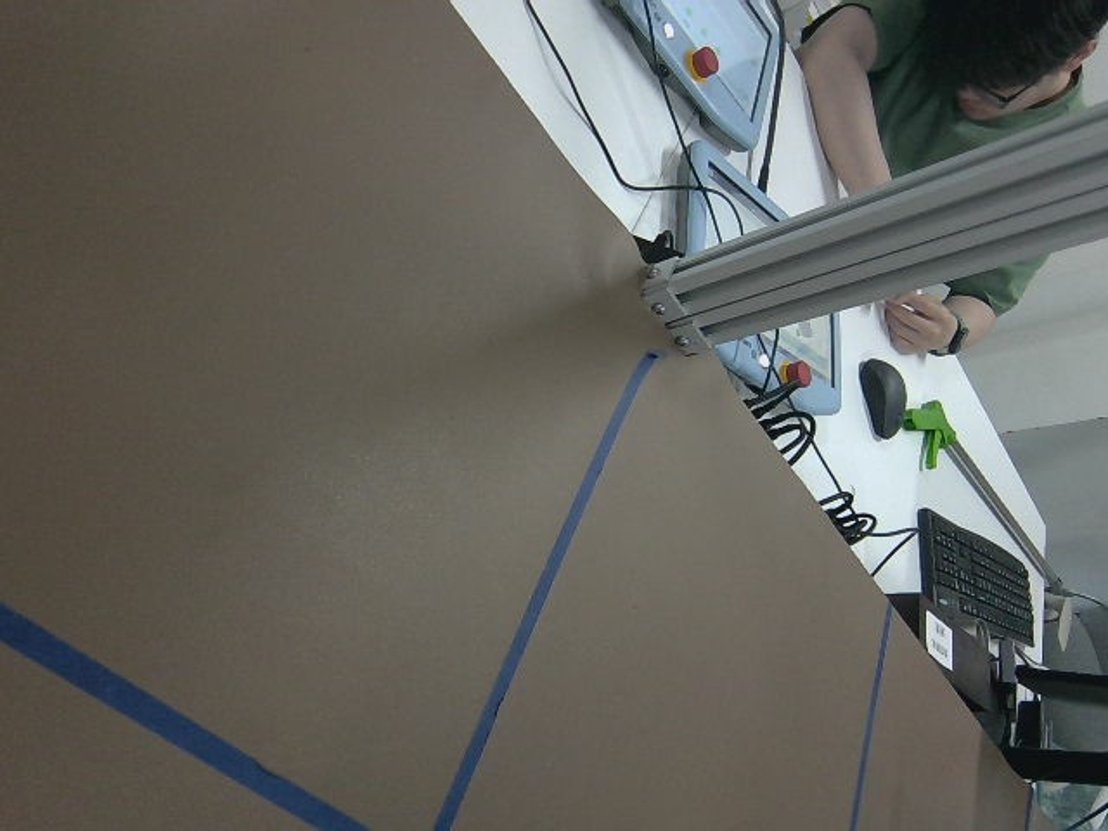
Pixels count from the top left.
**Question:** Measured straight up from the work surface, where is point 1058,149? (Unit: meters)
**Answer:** 0.261

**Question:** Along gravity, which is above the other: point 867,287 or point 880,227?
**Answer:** point 880,227

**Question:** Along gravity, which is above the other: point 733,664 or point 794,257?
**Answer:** point 794,257

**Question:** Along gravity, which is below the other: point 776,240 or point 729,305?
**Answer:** point 729,305

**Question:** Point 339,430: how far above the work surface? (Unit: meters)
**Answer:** 0.000

